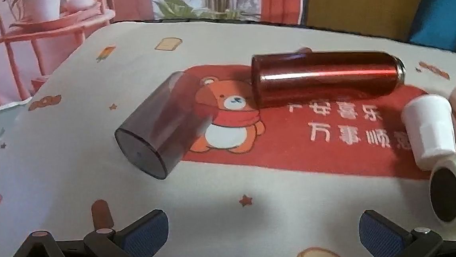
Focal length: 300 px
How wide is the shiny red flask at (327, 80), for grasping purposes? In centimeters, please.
Around 5.8 cm.
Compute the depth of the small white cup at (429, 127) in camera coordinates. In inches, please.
Around 11.1 in.
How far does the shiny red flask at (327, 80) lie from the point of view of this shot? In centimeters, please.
Around 33.8 cm.
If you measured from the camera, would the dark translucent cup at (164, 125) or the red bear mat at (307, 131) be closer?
The dark translucent cup.
